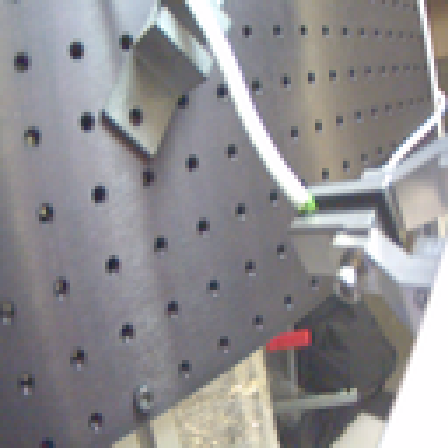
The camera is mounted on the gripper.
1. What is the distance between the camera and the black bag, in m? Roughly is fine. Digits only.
1.02
